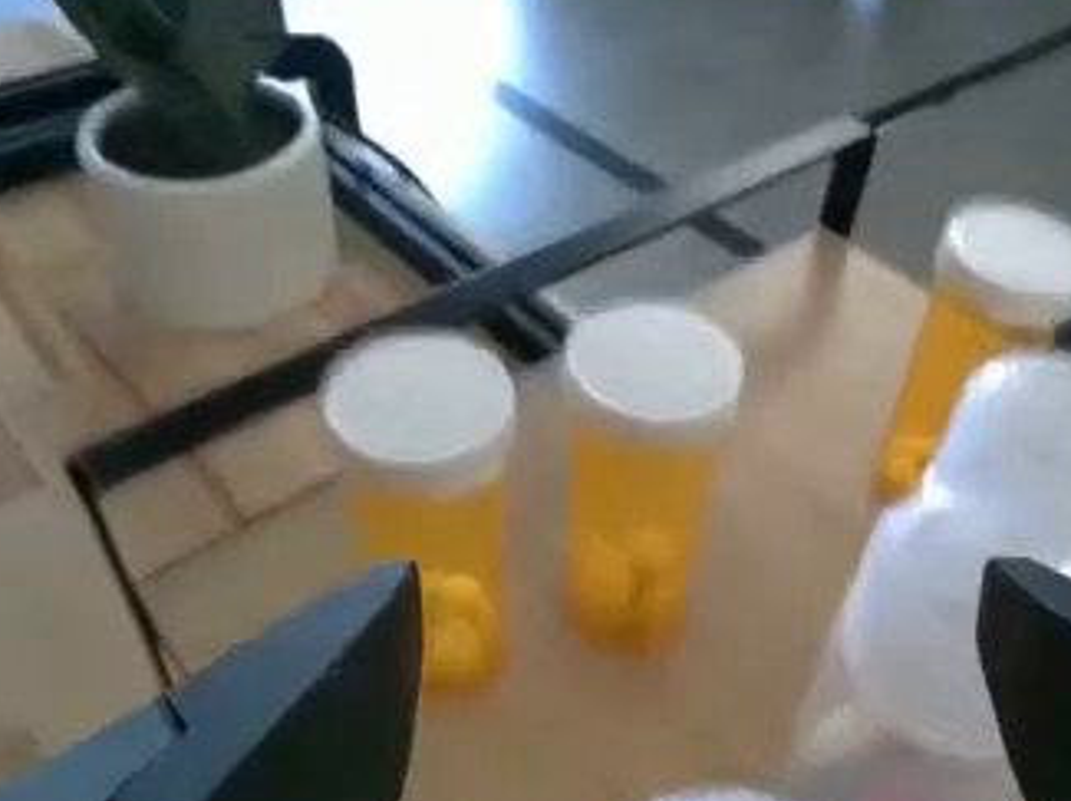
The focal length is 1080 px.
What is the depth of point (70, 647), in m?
0.355
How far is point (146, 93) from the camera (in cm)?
42.9
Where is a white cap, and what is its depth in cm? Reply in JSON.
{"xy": [1016, 255], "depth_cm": 18.7}
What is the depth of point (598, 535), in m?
0.176
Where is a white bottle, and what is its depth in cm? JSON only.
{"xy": [1052, 463], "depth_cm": 15.4}
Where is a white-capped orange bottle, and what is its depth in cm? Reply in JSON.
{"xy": [416, 390], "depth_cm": 14.9}
